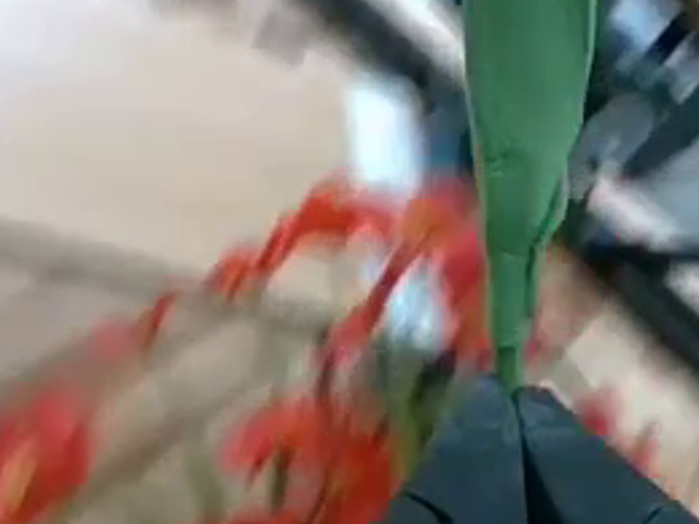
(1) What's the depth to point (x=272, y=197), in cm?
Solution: 45.5 centimeters
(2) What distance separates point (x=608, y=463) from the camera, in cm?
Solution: 8.0 centimeters
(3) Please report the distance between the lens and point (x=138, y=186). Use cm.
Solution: 41.8 centimeters
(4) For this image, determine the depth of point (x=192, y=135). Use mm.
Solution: 457 millimeters
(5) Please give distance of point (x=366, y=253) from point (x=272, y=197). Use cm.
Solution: 6.2 centimeters
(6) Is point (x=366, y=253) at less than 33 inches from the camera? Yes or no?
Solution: Yes
